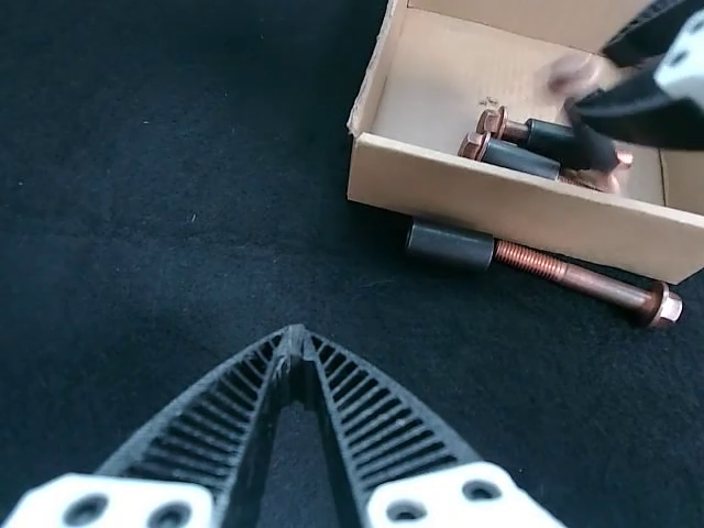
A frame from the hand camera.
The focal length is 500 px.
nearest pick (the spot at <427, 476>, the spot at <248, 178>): spot at <427, 476>
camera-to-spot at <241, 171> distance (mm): 280
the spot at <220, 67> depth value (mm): 317
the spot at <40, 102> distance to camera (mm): 290
